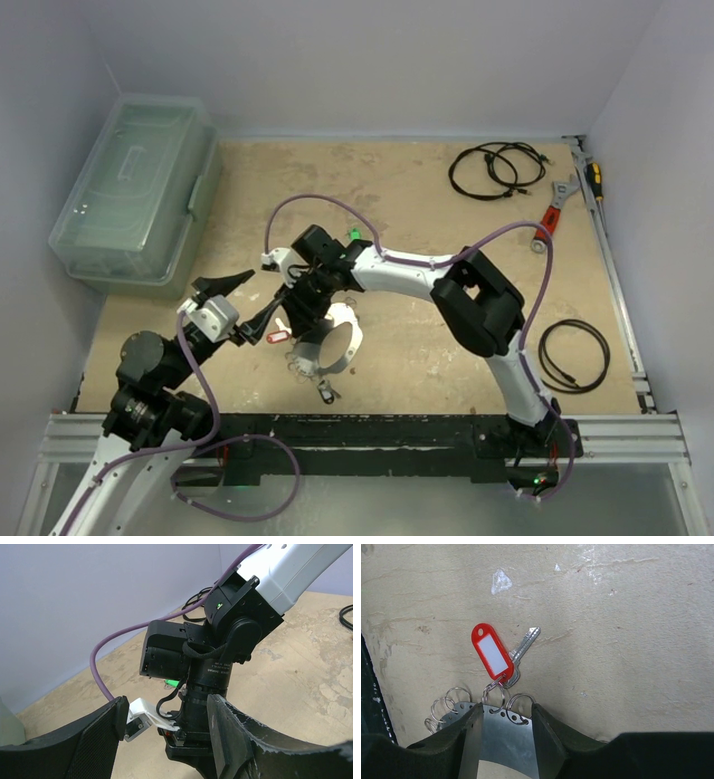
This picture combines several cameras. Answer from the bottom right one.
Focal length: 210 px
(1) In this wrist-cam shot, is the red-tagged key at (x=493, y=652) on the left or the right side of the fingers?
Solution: Left
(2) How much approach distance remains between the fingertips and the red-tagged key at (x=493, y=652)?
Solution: Approx. 35 mm
